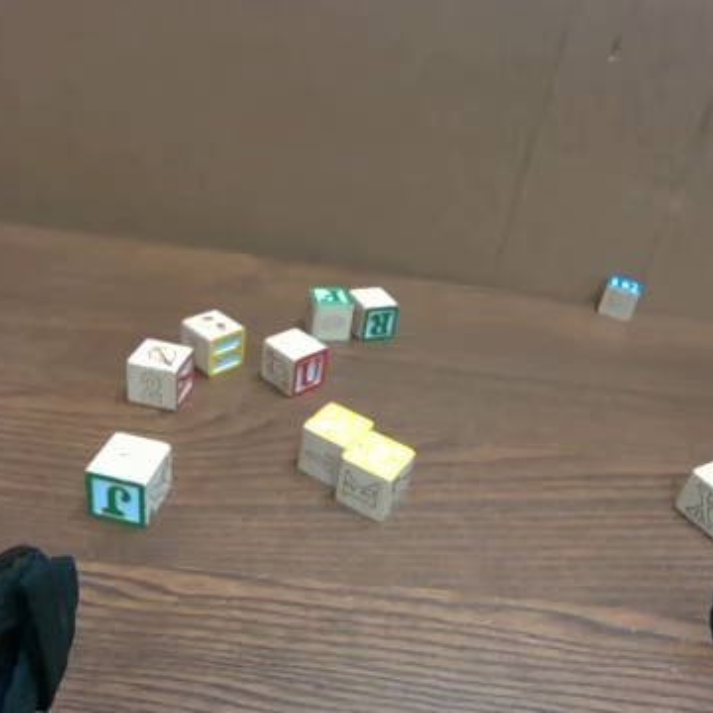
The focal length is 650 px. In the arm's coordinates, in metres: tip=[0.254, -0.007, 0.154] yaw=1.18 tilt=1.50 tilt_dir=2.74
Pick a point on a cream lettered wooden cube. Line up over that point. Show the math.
Cream lettered wooden cube: pixel (212, 333)
Going straight down, the gripper lands: below the picture
Offset right in the picture ≈ -0.082 m
Offset up in the picture ≈ 0.304 m
Picture right, in the arm's axes = (cos(yaw), sin(yaw)) = (cos(1.18), sin(1.18)) = (0.381, 0.925)
Picture up, in the arm's axes = (-sin(yaw), cos(yaw)) = (-0.925, 0.381)
Move = offset right × picture right + offset up × picture up = -0.082 × (0.381, 0.925) + 0.304 × (-0.925, 0.381) = (-0.312, 0.040) m
New position = tip + move = (0.254, -0.007) + (-0.312, 0.040) = (-0.058, 0.033) m
Length of the move = √((-0.312)² + 0.040²) = 0.315 m
Already lined up (within 0.02 m)? 0.315 ≥ 0.02, so no
